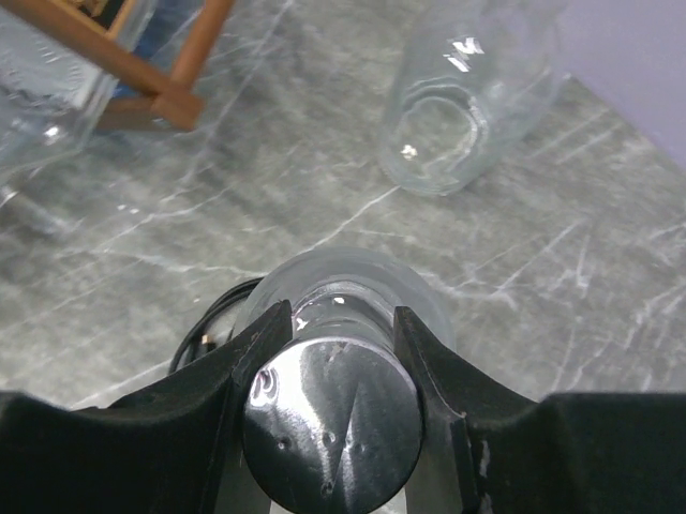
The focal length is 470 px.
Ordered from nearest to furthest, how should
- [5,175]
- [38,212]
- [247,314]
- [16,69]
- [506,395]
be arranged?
[506,395] < [16,69] < [5,175] < [247,314] < [38,212]

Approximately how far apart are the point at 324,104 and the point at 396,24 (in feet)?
0.323

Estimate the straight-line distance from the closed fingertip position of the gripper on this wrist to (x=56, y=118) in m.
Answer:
0.182

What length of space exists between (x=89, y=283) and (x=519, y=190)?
0.355 meters

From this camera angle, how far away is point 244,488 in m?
0.089

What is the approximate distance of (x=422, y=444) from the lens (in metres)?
0.076

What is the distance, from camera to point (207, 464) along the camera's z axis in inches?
2.65

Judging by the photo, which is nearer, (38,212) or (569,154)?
(38,212)

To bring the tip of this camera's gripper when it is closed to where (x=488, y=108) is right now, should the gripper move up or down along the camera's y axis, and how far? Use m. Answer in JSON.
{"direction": "up", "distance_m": 0.101}

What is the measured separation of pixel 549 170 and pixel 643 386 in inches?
7.74

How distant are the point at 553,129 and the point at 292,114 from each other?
0.227 meters

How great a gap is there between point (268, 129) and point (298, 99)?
0.036 m

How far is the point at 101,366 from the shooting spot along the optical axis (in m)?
0.357

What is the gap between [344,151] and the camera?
386mm

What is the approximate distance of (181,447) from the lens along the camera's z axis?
58 millimetres

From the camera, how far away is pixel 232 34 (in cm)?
39.3

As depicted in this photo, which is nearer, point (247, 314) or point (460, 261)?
point (247, 314)

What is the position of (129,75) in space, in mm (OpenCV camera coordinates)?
(-93, -79, 205)

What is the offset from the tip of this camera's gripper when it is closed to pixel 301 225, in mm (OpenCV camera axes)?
(-33, -44, 228)

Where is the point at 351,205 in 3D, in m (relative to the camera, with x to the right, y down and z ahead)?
(0.007, -0.043, 0.381)

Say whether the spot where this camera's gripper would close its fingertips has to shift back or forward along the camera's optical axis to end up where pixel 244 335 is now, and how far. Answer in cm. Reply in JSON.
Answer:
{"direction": "back", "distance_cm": 3.8}

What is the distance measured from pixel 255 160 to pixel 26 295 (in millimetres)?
203

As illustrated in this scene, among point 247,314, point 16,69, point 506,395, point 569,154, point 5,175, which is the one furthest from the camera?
point 569,154

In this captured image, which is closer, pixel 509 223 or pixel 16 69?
pixel 16 69

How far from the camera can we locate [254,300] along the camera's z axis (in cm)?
33.9

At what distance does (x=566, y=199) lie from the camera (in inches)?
15.39

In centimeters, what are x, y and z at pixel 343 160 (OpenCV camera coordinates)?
(0.1, -8.0, 38.5)
